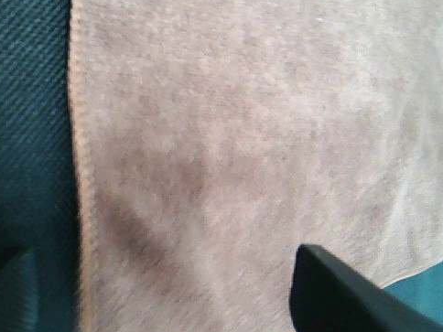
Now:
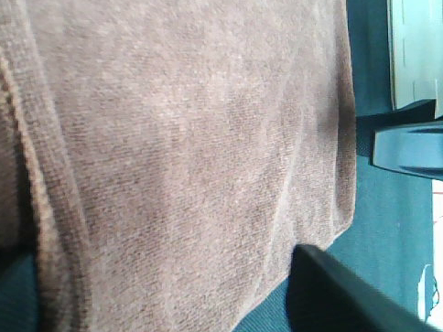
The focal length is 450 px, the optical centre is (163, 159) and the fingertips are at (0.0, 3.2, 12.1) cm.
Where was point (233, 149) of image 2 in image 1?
[358, 151]
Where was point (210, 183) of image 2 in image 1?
[338, 176]
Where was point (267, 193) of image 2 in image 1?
[386, 195]
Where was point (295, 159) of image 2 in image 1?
[412, 172]
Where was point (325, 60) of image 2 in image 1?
[441, 88]
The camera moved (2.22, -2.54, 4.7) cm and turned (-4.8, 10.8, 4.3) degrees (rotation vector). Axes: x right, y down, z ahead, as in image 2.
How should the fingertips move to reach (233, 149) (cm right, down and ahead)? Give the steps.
Match in image 1: (358, 151)
Lens distortion: small
Corrected for the turn = (358, 151) rotated by (4.8, -10.8, -4.3) degrees = (262, 104)
Disparity in y = 104 − 149 = -45 px
Pixels from centre = 104 − 159 = -55 px
Depth = (focal length × move down − pixels from centre × move ahead) / disparity = (450 × (-2.54) − (-55) × 4.7) / (-45) = (-1143 − (-258.5)) / (-45) = -884.5 / (-45) = 19.7 cm
Right of the camera = (x − centre x) × depth / focal length = (233 − 163) × 19.7 / 450 = 3.1 cm
Down from the camera = (y − centre y) × depth / focal length = (149 − 159) × 19.7 / 450 = -0.4 cm
Offset = (right, down, depth) − fingertips = (3.1, -0.4, 19.7) − (0.0, 3.2, 12.1) = (3.1, -3.6, 7.6) cm
Would closing now pinch that exact spot? no
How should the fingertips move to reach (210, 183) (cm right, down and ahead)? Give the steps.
Match in image 1: (338, 176)
Lens distortion: small
Corrected for the turn = (338, 176) rotated by (4.8, -10.8, -4.3) degrees = (246, 129)
Disparity in y = 129 − 183 = -54 px
Pixels from centre = 129 − 159 = -30 px
Depth = (focal length × move down − pixels from centre × move ahead) / disparity = (450 × (-2.54) − (-30) × 4.7) / (-54) = (-1143 − (-141)) / (-54) = -1002 / (-54) = 18.6 cm
Right of the camera = (x − centre x) × depth / focal length = (210 − 163) × 18.6 / 450 = 1.9 cm
Down from the camera = (y − centre y) × depth / focal length = (183 − 159) × 18.6 / 450 = 1.0 cm
Offset = (right, down, depth) − fingertips = (1.9, 1.0, 18.6) − (0.0, 3.2, 12.1) = (1.9, -2.2, 6.5) cm
Would closing now pinch that exact spot? no
